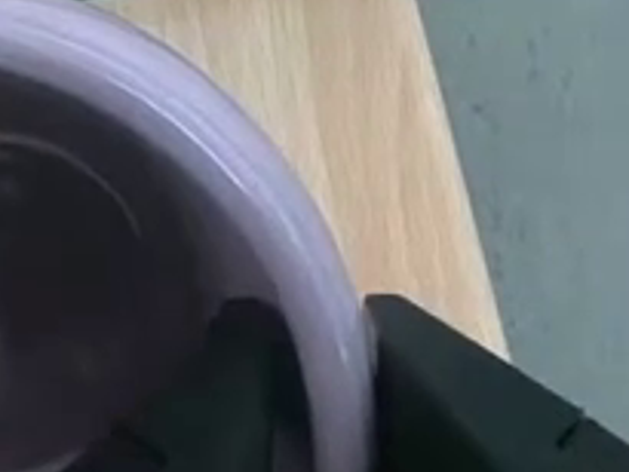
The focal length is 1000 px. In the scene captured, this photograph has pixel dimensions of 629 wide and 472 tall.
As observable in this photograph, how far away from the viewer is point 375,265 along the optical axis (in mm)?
219

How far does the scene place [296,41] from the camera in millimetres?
212

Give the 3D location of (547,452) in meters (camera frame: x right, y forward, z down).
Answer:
(0.016, 0.072, 0.015)

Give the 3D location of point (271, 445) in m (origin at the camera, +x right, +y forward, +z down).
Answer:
(-0.004, 0.088, 0.018)

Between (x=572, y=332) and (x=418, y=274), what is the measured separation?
1.303 metres

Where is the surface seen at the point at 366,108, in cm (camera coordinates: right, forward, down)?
(1.1, 21.9, -2.8)

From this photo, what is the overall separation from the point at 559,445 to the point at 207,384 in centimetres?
2.8

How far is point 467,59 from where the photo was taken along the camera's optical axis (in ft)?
4.613

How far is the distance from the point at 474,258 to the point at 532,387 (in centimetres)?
14.9

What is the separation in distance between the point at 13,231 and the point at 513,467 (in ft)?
0.309

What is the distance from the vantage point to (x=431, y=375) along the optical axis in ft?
0.282

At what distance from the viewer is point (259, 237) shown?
0.089 m

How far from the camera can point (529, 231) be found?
1.448 m

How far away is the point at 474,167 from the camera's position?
1409 millimetres

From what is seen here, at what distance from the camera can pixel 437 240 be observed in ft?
0.744

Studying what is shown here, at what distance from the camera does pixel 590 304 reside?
1.489m

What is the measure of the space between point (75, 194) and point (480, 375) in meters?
0.076
